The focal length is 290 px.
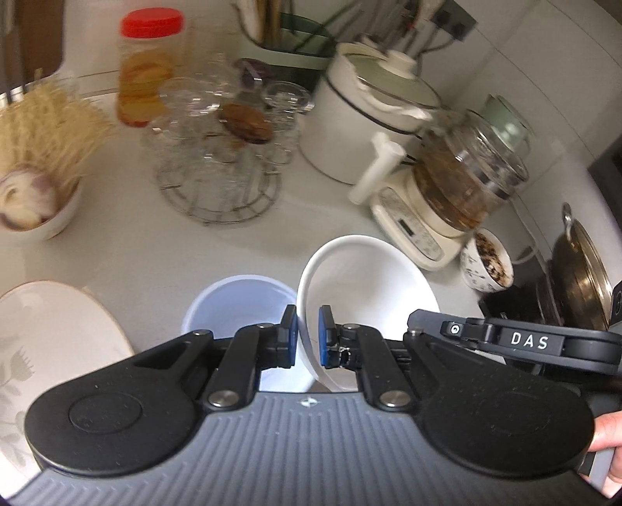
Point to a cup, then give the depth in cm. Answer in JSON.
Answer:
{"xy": [237, 308], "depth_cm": 27.1}

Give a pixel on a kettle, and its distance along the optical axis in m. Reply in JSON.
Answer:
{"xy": [458, 182], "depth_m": 0.386}

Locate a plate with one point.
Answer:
(50, 334)

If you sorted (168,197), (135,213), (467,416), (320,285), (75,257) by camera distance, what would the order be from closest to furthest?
(467,416), (320,285), (75,257), (135,213), (168,197)

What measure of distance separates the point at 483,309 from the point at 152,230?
0.540 meters

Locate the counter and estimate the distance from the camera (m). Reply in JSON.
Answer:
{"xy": [128, 241], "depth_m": 0.277}

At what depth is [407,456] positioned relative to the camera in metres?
0.042

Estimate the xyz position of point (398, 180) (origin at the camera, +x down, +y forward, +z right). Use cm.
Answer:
(-10.9, 47.6, 15.1)

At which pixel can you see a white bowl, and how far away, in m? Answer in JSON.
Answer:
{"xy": [365, 288], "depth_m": 0.203}

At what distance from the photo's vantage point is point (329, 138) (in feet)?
1.332

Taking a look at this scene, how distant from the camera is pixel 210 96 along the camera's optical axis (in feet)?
0.815

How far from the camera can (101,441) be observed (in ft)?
0.118

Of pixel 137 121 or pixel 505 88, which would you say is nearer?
pixel 137 121

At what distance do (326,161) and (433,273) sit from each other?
0.251m

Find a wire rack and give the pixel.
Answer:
(222, 171)

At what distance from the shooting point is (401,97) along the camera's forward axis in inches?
12.95

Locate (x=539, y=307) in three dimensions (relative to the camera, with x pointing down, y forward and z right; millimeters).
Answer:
(142, 495, 520)

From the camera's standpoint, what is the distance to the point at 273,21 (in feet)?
1.088

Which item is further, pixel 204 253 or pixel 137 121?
pixel 137 121

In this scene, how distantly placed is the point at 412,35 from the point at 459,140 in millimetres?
242

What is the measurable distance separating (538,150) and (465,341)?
0.891 m

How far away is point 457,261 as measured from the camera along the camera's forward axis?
0.496 m

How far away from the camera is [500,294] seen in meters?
0.492
